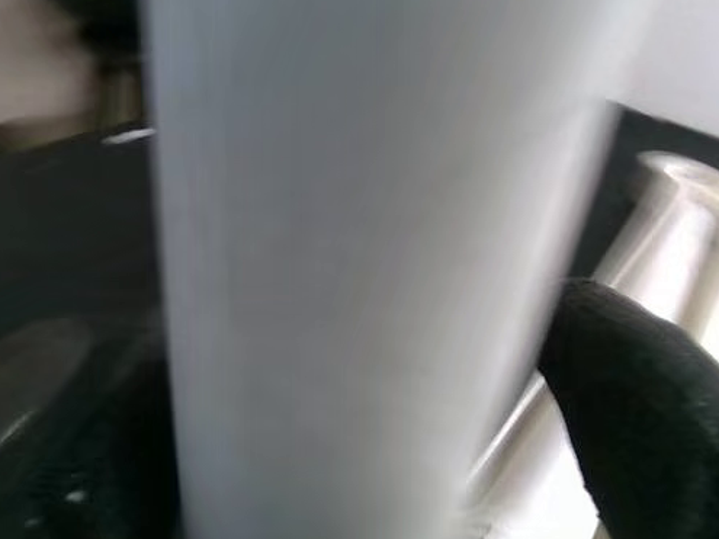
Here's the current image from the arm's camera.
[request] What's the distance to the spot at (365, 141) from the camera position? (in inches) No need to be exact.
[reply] 2in
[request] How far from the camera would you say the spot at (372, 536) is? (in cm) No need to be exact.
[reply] 7cm
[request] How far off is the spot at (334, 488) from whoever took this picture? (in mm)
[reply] 65mm
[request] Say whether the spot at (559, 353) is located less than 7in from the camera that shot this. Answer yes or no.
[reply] Yes
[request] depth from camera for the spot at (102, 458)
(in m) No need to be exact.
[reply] 0.06m
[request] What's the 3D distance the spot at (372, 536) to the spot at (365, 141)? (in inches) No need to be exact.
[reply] 2in
